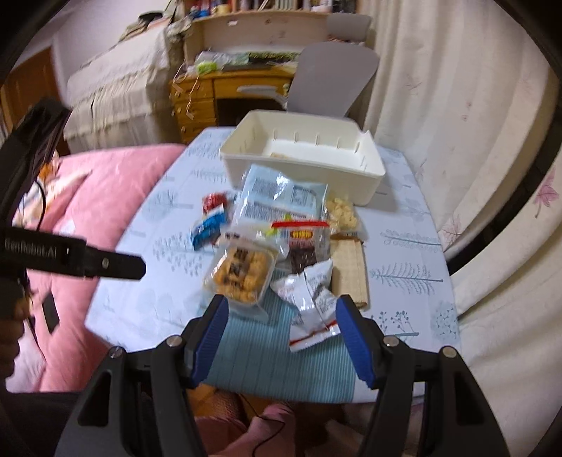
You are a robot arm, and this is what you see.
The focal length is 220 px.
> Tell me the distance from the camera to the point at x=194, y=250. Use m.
0.342m.
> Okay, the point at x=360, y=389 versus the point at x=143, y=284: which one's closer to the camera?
The point at x=360, y=389.
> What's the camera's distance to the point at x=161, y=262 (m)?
0.325m.
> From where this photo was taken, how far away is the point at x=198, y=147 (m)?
0.547m.
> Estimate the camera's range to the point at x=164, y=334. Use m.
0.256m.
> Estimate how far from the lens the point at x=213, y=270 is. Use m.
0.280m.
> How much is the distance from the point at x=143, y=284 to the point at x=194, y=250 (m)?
0.107m.
